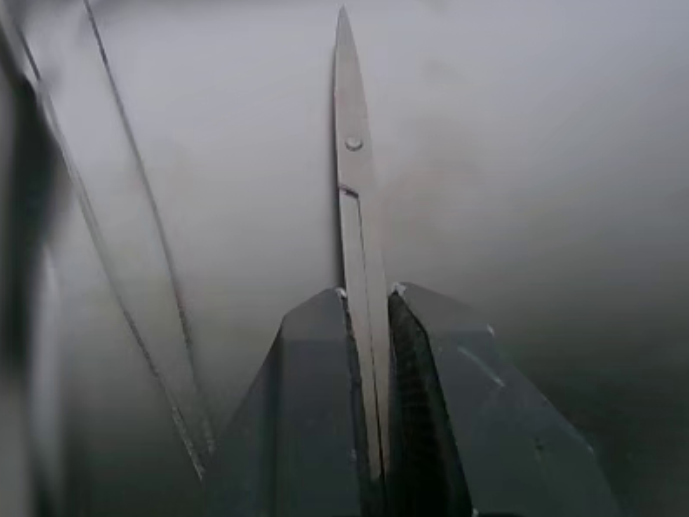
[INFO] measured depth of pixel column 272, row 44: 12.9 cm.
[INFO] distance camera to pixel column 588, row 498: 6.3 cm.
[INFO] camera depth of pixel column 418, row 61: 13.1 cm.
